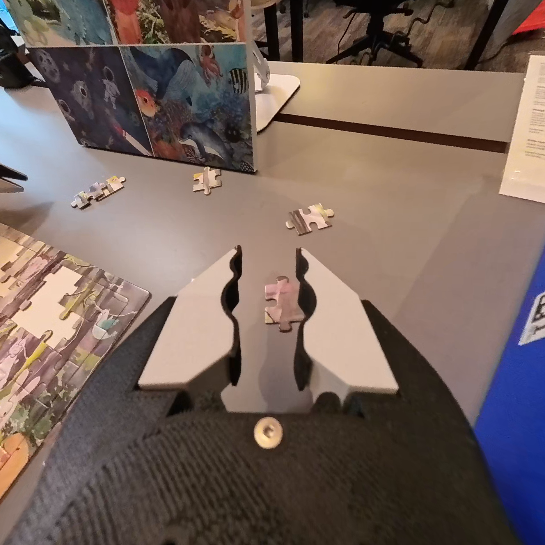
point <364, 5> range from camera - 54.6 inches
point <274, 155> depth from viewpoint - 11.5 inches
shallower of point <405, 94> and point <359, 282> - Point <359, 282>
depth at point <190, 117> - 10.3 inches
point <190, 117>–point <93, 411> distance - 11.7 inches
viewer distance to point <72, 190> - 12.1 inches
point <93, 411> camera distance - 2.2 inches
